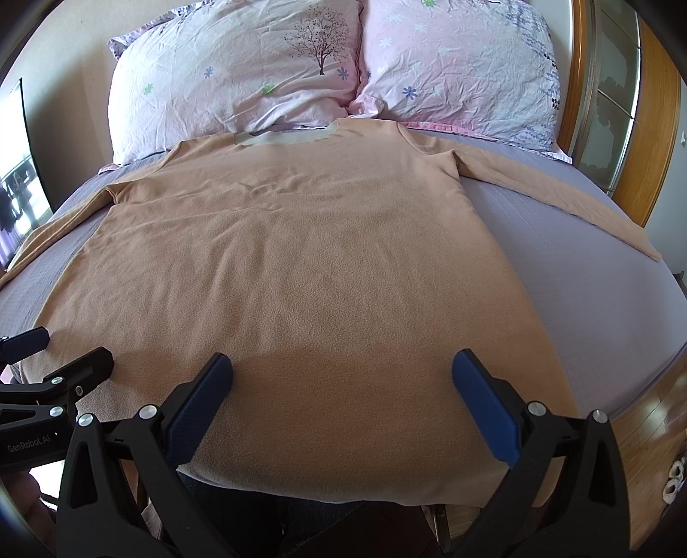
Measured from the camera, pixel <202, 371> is 8.9 cm away.
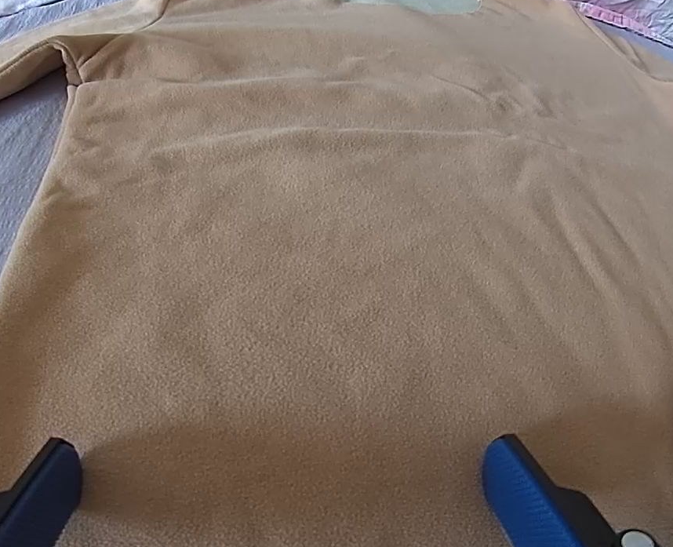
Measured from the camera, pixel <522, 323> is 14.0 cm away.
